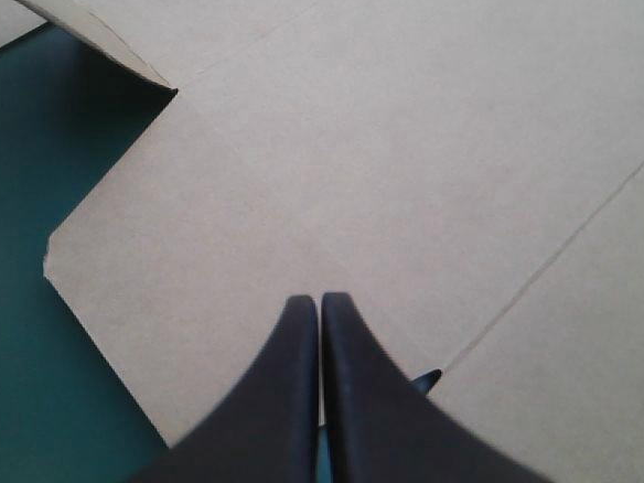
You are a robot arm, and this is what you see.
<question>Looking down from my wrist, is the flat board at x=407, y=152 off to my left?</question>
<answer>No</answer>
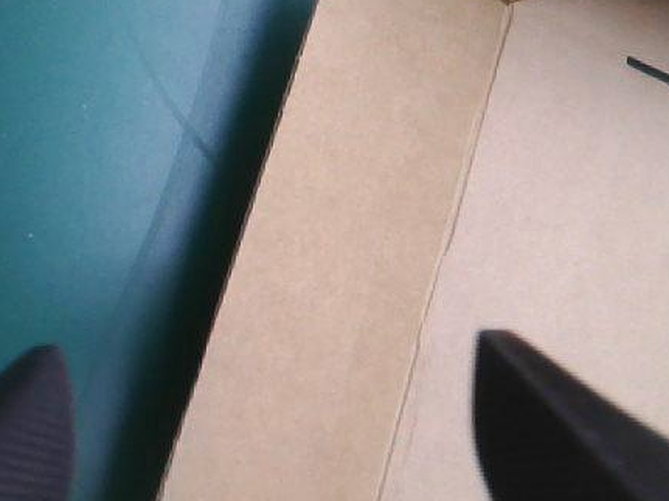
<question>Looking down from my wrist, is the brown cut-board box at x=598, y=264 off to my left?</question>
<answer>No</answer>
